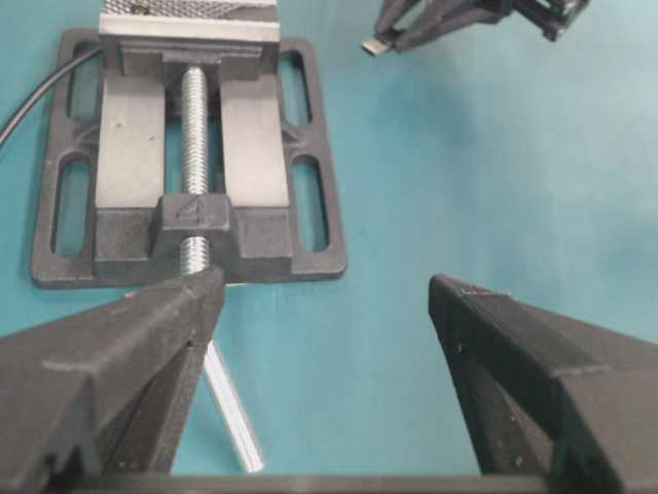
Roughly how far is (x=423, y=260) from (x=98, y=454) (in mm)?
297

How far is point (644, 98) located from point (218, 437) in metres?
0.391

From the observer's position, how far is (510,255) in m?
0.385

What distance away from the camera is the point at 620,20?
0.527 m

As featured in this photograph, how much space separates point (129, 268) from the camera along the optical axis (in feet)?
1.057

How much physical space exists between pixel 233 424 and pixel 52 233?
5.60 inches

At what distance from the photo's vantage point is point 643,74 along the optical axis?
0.495 metres

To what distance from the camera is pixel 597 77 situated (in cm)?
48.4

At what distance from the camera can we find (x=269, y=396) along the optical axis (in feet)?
1.044

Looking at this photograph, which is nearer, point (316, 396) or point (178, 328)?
point (178, 328)

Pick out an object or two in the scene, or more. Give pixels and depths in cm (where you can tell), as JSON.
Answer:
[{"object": "USB cable", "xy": [377, 46]}, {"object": "vise", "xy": [190, 166], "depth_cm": 32.9}]

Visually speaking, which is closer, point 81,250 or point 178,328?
point 178,328

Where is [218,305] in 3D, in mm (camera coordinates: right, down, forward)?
(-25, 15, 162)

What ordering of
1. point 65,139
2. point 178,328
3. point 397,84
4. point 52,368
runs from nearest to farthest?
point 52,368 → point 178,328 → point 65,139 → point 397,84

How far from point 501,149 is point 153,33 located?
229mm

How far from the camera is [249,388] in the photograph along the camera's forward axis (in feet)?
1.046

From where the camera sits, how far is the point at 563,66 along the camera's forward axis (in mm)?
485

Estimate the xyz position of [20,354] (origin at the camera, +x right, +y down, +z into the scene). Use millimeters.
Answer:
(-43, 16, 94)
